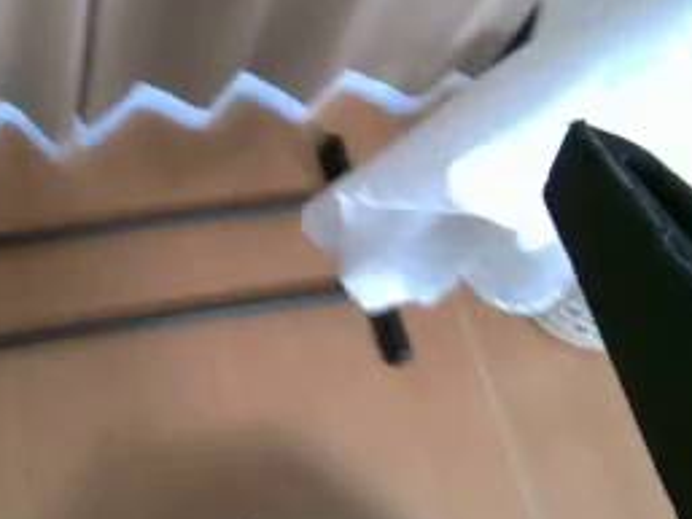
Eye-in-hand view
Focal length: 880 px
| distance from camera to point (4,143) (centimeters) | 137.1 |
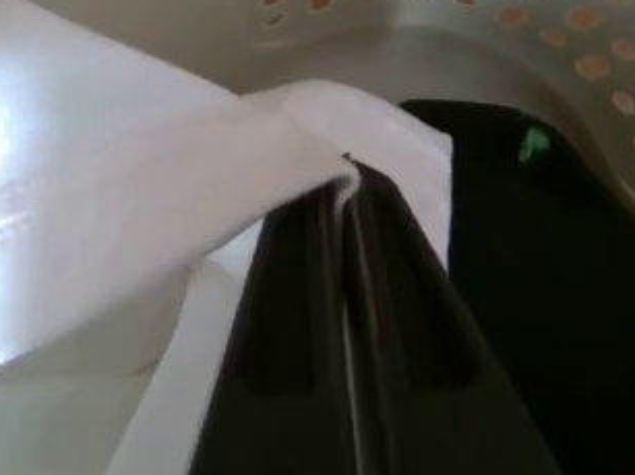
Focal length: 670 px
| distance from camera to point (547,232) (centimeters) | 33.1 |
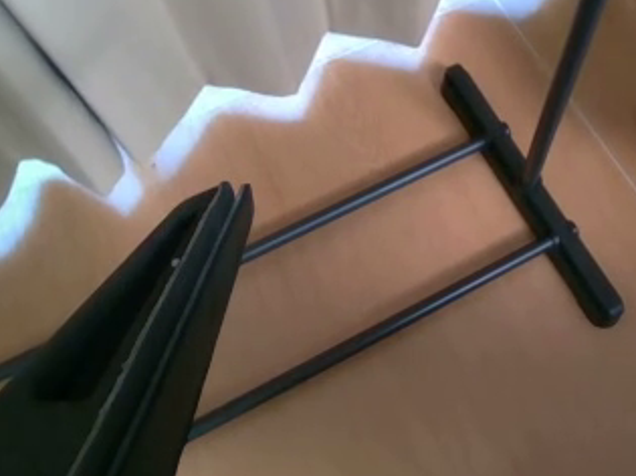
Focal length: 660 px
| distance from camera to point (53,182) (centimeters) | 93.7 |
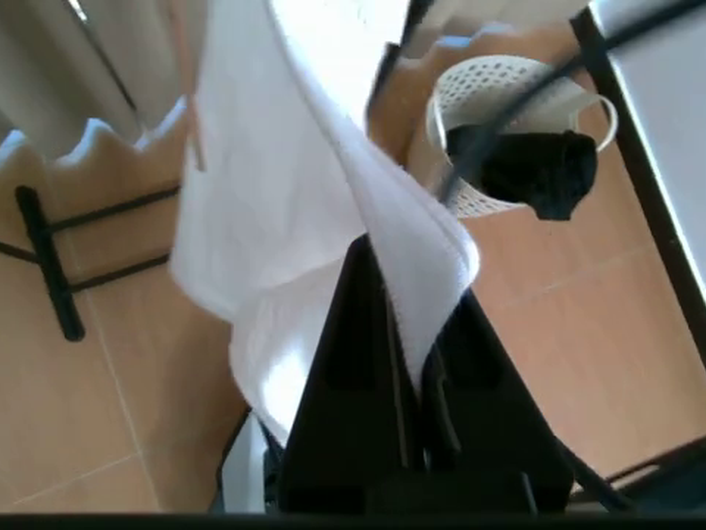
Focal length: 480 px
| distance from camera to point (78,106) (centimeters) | 112.1 |
